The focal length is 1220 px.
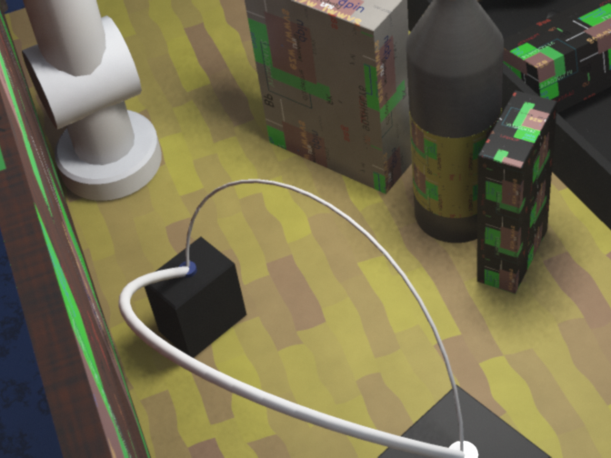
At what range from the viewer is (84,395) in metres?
0.548

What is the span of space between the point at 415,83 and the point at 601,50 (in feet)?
0.998

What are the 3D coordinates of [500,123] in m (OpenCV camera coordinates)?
(0.176, -0.096, 1.107)

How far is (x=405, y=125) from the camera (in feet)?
4.212

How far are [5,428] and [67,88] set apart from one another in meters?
1.074

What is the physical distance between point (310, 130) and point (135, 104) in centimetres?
24.8

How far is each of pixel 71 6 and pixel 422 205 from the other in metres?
0.399

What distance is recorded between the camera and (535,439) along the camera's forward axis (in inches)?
43.50

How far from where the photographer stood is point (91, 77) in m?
1.237

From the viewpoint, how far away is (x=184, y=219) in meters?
1.319

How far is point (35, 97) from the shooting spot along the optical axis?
1.470 metres

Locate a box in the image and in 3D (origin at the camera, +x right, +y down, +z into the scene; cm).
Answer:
(595,45), at (31.0, -19.6, 131.3)

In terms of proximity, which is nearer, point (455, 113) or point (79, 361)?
point (79, 361)

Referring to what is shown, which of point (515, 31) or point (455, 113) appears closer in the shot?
point (455, 113)

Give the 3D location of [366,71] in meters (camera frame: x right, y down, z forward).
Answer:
(0.059, -0.153, 1.185)

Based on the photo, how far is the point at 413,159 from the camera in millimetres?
1213

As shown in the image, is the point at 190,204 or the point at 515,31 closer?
the point at 190,204

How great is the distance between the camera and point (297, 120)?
1.315 m
